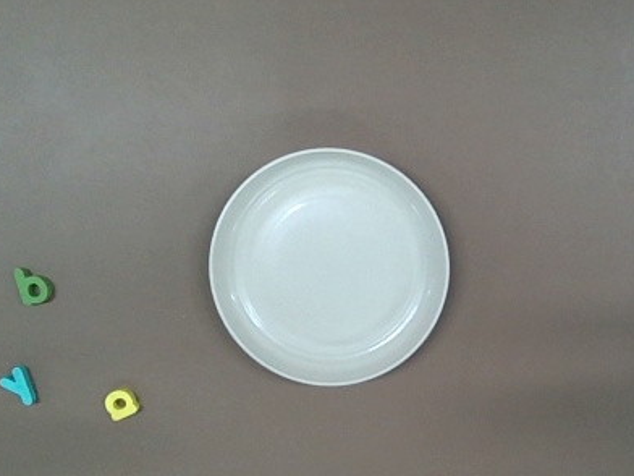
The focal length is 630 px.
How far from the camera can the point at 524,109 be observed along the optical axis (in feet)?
1.708

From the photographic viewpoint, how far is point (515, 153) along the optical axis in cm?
52.4

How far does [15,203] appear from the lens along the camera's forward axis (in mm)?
569

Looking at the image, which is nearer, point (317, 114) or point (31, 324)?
point (317, 114)

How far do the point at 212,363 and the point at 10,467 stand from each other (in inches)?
8.32

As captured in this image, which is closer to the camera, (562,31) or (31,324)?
(562,31)

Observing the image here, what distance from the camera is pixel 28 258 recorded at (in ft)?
1.874

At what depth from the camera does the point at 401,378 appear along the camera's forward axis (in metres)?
0.546

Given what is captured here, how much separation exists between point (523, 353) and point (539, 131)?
0.635 ft

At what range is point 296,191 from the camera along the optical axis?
53.8 centimetres

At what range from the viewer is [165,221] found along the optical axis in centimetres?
55.7

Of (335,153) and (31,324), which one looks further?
(31,324)

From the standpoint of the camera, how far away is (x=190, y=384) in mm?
567

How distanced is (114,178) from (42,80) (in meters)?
0.097

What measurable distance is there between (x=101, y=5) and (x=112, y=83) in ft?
0.203

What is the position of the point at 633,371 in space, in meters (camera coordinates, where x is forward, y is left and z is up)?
(0.525, -0.283, -0.119)

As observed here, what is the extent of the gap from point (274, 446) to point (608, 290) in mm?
330

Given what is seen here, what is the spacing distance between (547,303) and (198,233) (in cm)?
31.0

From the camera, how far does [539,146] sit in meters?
0.521

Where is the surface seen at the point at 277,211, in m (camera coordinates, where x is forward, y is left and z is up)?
(0.541, 0.032, 0.022)

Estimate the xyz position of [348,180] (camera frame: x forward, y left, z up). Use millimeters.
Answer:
(531, -27, 48)
